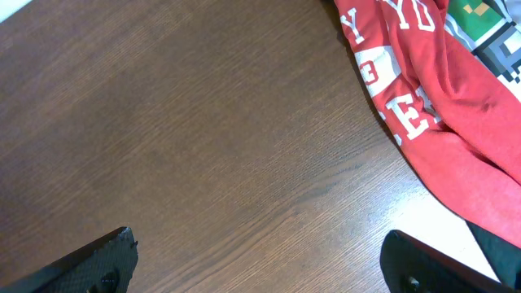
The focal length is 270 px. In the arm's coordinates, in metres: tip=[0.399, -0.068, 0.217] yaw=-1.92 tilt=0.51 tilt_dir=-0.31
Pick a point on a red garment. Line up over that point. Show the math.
Red garment: at (460, 146)
Going straight down, the gripper lands at: (262, 190)
Gap right in the picture ≈ 0.224 m
Gap up in the picture ≈ 0.053 m
Picture right, in the arm's axes = (cos(yaw), sin(yaw)) = (cos(-1.92), sin(-1.92)) = (-0.342, -0.940)
Picture up, in the arm's axes = (-sin(yaw), cos(yaw)) = (0.940, -0.342)
Move = gap right · picture right + gap up · picture up = 0.224 · (-0.342, -0.940) + 0.053 · (0.940, -0.342) = (-0.027, -0.229) m
New position = tip + move = (0.399, -0.068) + (-0.027, -0.229) = (0.372, -0.297) m
Distance to move = √((-0.027)² + (-0.229)²) = 0.231 m
Lined up before moving (within 0.02 m)? 0.231 ≥ 0.02, so no
